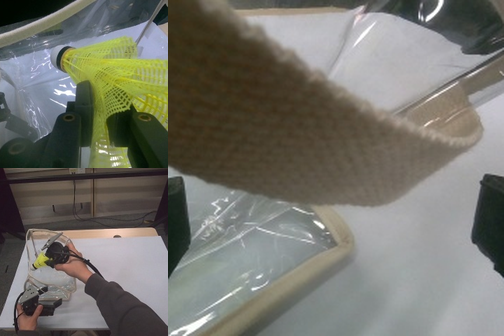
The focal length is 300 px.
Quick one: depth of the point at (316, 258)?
about 6.2 inches
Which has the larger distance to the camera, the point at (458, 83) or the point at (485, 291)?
the point at (485, 291)
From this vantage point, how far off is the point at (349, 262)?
about 6.8 inches
